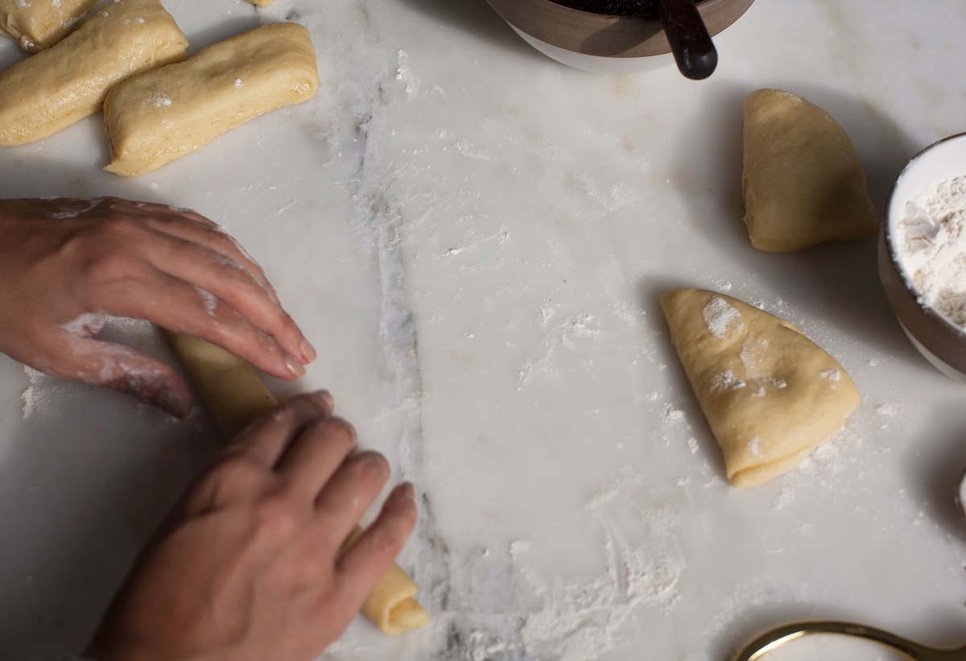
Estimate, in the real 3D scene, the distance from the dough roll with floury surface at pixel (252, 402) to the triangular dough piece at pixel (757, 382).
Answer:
Close to 241 mm.
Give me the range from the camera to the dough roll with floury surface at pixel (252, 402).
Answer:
Around 549 mm.
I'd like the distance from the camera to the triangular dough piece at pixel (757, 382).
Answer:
553 mm, roughly.
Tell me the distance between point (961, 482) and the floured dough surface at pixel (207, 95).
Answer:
Roughly 433 mm in a straight line.
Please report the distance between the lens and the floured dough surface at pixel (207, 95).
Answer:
Its depth is about 630 mm.
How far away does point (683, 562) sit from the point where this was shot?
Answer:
That's 536 mm.
